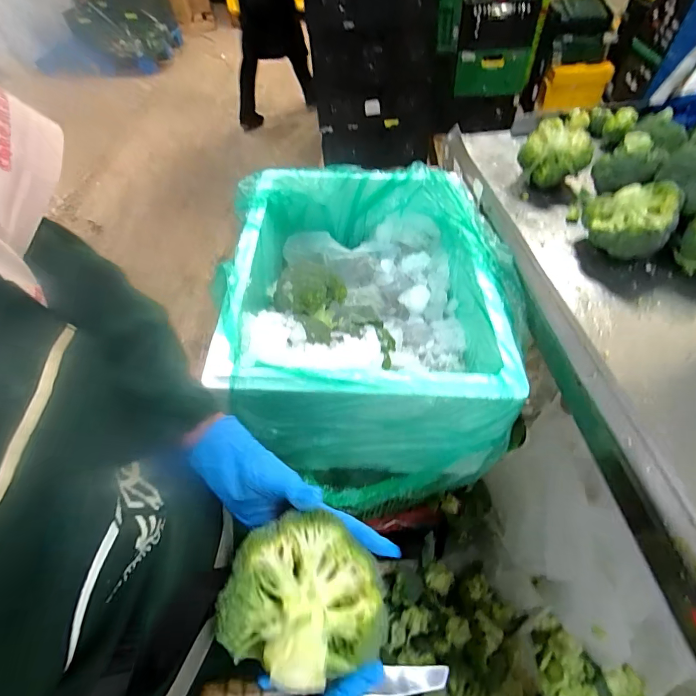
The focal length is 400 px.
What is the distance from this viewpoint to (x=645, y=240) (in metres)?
0.542

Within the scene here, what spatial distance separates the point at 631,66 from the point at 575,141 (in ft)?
4.392

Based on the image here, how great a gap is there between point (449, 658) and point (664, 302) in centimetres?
70.8

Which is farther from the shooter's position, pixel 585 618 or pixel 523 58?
pixel 523 58

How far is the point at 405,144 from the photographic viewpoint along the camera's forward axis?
1.931 meters

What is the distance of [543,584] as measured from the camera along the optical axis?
779 mm

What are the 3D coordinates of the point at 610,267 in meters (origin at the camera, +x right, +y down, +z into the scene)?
(0.383, -0.117, 0.582)

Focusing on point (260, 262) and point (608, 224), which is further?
point (260, 262)

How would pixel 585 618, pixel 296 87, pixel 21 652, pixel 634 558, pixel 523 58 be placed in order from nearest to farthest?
pixel 21 652 < pixel 634 558 < pixel 585 618 < pixel 523 58 < pixel 296 87

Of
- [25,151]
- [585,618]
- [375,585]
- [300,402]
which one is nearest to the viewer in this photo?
[25,151]

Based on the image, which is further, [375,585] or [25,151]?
[375,585]

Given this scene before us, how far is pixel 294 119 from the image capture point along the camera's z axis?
2.542 m

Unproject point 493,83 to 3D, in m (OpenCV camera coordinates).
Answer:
(0.623, -1.135, 1.705)

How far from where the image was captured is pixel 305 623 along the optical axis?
267 mm

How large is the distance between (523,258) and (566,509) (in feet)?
1.537

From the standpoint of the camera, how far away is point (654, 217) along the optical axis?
0.536 metres

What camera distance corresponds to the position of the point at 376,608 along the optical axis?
0.293m

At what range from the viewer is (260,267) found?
2.414 feet

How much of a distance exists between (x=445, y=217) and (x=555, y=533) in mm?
618

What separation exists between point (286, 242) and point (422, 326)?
340mm

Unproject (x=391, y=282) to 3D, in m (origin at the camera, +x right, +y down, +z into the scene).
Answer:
(0.087, -0.133, 0.803)

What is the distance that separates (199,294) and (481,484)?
5.191 feet

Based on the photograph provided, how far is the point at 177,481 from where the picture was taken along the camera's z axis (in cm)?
36.8
